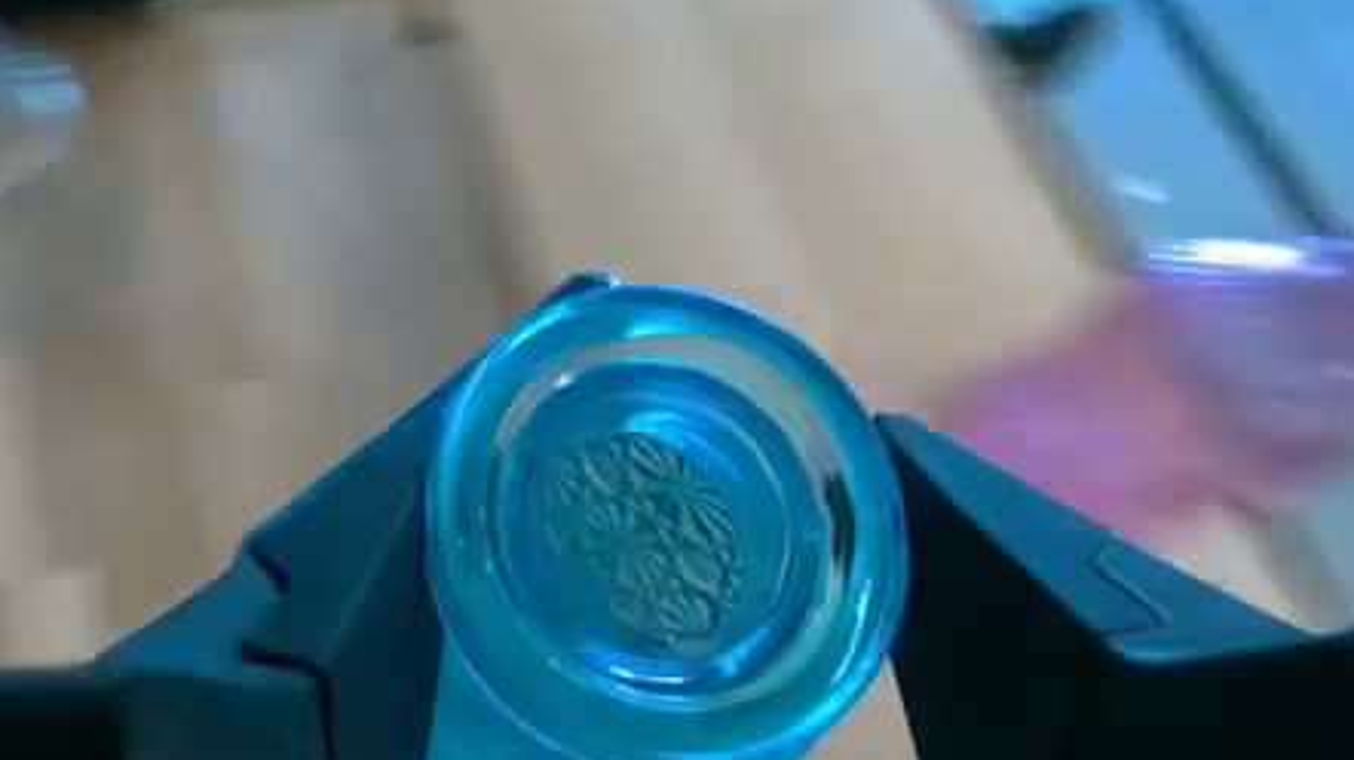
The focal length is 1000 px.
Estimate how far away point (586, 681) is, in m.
0.082
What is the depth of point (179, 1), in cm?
38.9
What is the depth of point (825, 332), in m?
0.314
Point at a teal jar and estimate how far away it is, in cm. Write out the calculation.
Pixel: (669, 513)
Opposite edges: (431, 564), (906, 574)
Apparent span = √((906 - 431)² + (574 - 564)²) = 475 px
True span ≈ 4.1 cm
Depth = focal length × true span / apparent span = 1000 × 4.1 / 475 = 8.6 cm
